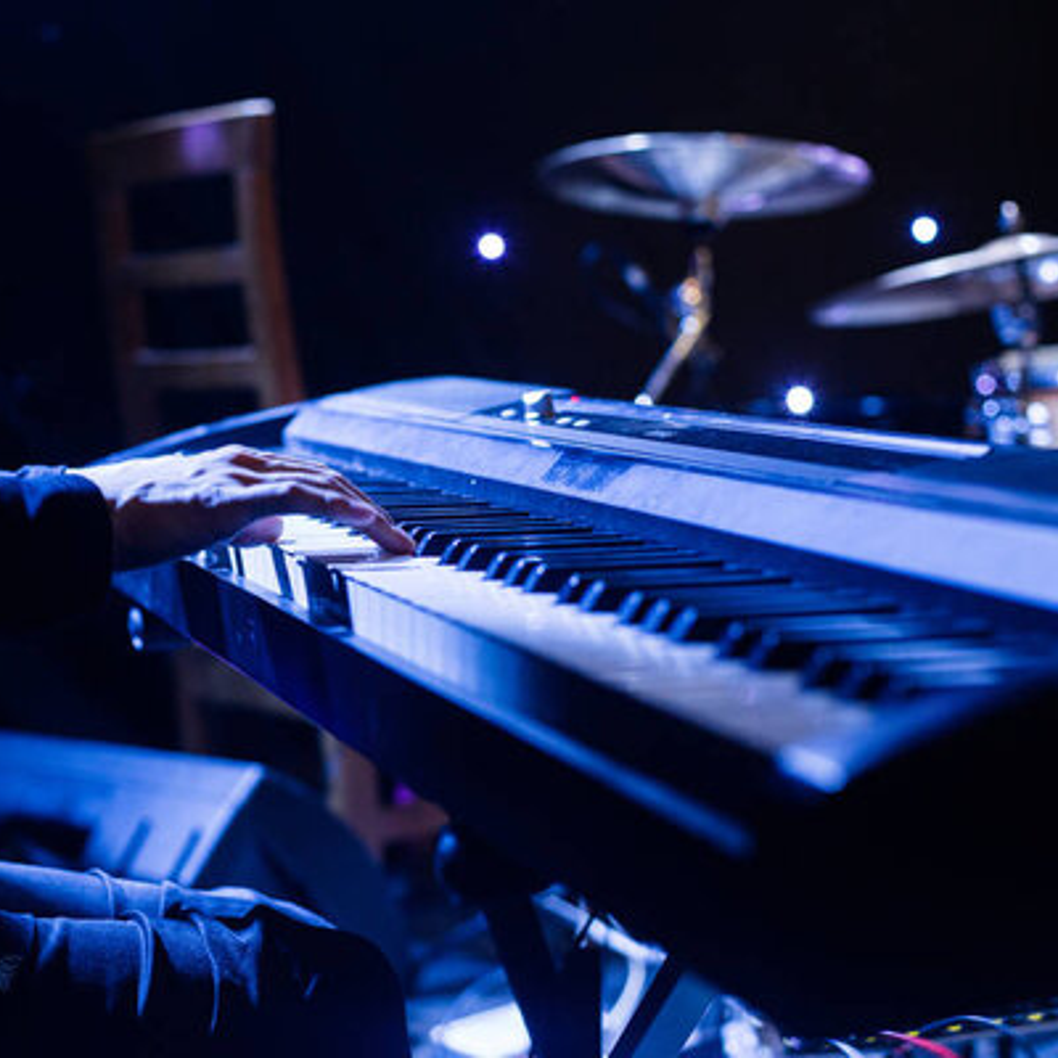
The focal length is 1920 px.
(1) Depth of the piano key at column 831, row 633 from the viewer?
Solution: 56.0 centimetres
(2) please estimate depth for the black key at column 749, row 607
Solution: 58.8 centimetres
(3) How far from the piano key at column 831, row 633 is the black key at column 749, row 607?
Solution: 3.4 centimetres
